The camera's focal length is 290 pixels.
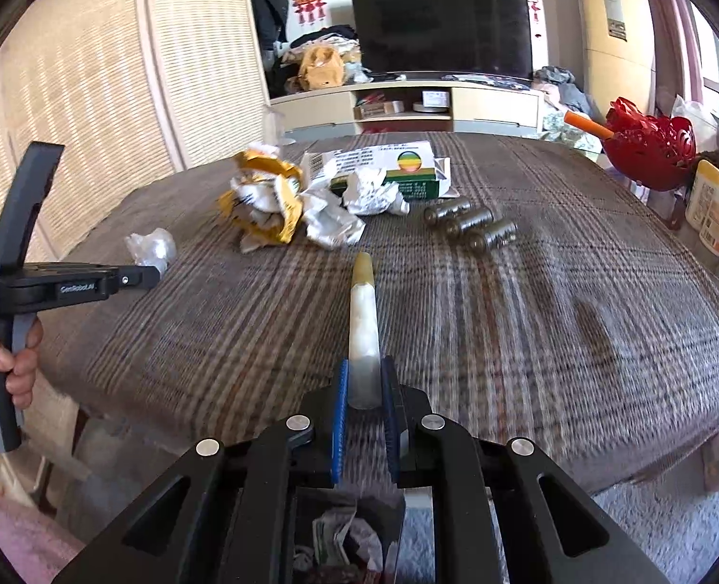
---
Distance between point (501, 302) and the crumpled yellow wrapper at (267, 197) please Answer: About 0.162 meters
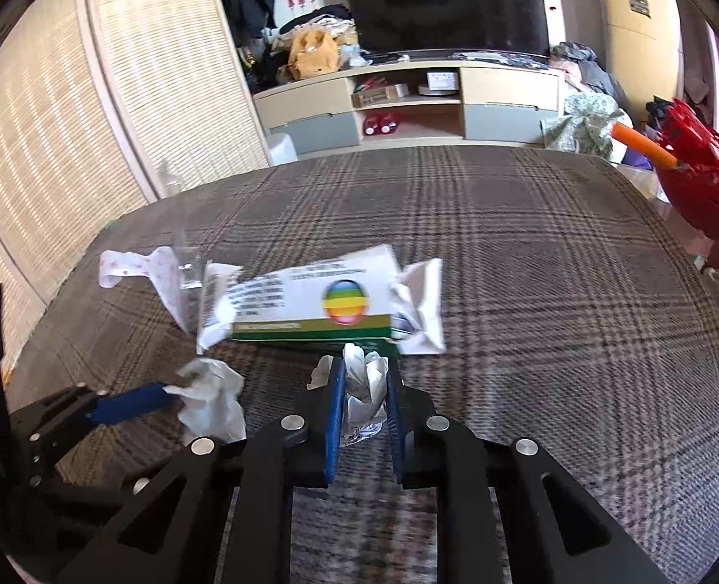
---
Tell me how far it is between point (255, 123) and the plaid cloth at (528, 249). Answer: About 1.020 meters
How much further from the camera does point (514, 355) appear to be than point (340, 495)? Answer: About 0.029 meters
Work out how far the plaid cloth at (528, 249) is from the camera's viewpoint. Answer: About 0.185 meters
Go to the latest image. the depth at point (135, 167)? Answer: About 0.530 meters
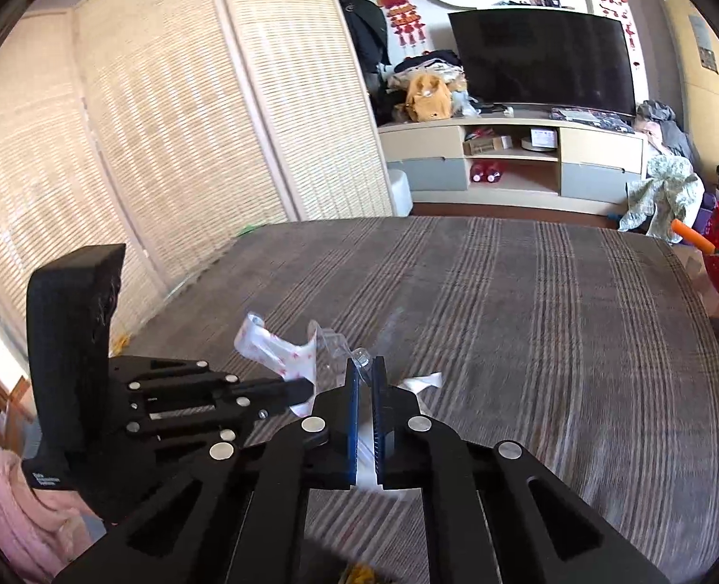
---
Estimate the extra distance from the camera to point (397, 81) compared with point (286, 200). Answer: About 0.549 meters
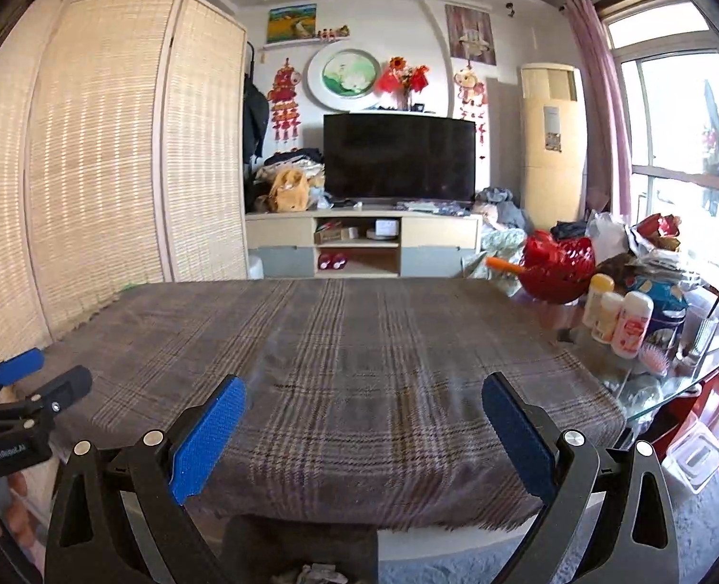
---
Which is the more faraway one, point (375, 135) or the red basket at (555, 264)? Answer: Point (375, 135)
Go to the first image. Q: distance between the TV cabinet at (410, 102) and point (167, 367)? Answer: About 1.627 meters
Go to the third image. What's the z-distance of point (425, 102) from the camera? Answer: About 1.227 meters
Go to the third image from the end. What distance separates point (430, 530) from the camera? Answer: About 0.087 meters
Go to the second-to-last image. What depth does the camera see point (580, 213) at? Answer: About 1.130 meters
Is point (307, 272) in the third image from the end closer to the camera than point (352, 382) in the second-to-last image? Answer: No
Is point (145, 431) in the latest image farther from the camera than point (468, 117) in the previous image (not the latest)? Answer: No
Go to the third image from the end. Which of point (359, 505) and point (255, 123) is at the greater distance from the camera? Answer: Point (255, 123)
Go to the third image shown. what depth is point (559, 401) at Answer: About 0.201 meters
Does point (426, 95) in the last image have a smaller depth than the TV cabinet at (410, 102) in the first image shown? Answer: No
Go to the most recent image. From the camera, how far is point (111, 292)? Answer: About 0.658 meters
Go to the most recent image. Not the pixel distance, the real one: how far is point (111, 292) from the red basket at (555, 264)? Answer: About 1.170 meters
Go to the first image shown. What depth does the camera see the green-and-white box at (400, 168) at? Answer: About 0.234 meters
